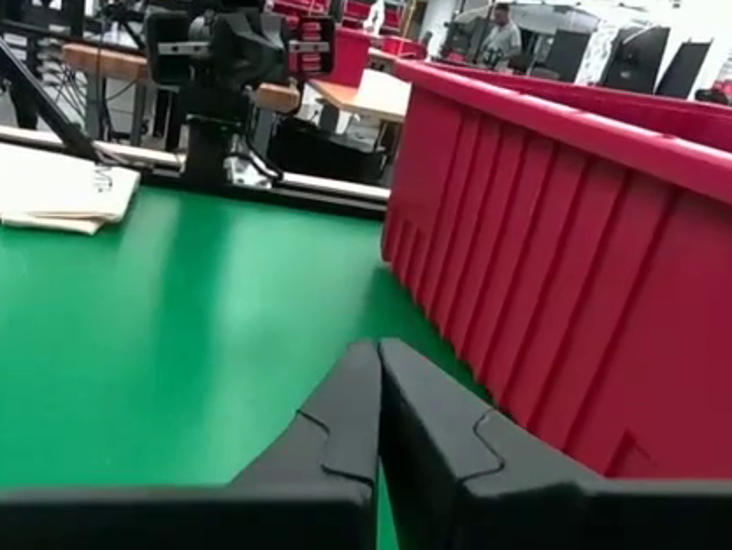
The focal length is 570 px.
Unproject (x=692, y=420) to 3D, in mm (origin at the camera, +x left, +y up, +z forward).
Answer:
(-148, -66, 269)

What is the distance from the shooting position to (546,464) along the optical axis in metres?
0.06

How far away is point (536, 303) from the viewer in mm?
384

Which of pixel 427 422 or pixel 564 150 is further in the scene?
pixel 564 150

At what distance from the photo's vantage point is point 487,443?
2.63 inches

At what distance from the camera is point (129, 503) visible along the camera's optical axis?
0.03 meters

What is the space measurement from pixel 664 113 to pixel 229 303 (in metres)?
0.56

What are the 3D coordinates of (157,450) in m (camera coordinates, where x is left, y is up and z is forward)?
(0.119, -0.100, 0.313)

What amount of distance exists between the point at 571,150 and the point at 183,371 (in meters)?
0.29

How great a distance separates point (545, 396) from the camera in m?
0.37

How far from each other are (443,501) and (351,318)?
0.47 metres

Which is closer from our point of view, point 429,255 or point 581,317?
point 581,317

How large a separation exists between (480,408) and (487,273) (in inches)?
14.98

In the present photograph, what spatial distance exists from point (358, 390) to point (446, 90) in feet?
1.47

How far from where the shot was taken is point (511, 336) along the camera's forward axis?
41.5 cm

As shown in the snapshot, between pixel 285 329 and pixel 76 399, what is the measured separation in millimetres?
186

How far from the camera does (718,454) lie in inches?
10.12

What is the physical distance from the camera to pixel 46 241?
0.52m

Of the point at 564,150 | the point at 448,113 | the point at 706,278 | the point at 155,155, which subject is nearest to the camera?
the point at 706,278

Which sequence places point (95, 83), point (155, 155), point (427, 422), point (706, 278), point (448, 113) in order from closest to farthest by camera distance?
1. point (427, 422)
2. point (706, 278)
3. point (448, 113)
4. point (155, 155)
5. point (95, 83)

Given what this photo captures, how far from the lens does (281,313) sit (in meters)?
0.51

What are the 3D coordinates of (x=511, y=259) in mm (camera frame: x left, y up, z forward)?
(-103, 11, 419)

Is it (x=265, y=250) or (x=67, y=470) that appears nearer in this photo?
(x=67, y=470)
